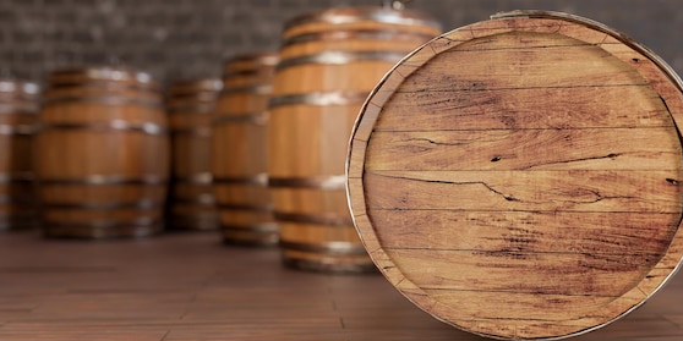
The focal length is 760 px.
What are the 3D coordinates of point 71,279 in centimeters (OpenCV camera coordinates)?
(-90, 36, 254)

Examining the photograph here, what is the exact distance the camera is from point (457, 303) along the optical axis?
1.54 metres

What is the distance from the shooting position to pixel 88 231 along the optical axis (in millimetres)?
3859

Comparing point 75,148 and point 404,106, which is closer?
point 404,106

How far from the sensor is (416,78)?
1579 mm

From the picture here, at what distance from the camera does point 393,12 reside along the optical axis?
2.69m

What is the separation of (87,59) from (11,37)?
0.53 meters

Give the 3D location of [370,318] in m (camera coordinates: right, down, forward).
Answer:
(0.07, 0.36, 1.88)

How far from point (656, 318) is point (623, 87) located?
2.39 feet

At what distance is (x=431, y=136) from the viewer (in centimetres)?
156

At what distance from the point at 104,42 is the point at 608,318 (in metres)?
4.74

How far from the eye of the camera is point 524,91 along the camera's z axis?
4.96ft

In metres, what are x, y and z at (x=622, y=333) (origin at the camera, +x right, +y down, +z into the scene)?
(0.64, 0.37, 1.72)

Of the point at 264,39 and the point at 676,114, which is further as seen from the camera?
the point at 264,39

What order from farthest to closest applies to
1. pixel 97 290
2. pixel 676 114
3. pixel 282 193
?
1. pixel 282 193
2. pixel 97 290
3. pixel 676 114

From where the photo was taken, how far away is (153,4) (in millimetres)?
5518

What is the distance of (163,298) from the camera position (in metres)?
2.17

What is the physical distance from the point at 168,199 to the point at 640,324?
10.3ft

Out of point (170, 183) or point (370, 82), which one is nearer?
point (370, 82)

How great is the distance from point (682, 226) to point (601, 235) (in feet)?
0.48

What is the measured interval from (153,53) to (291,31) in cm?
299

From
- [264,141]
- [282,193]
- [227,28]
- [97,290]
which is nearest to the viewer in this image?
[97,290]

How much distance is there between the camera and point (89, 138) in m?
3.83
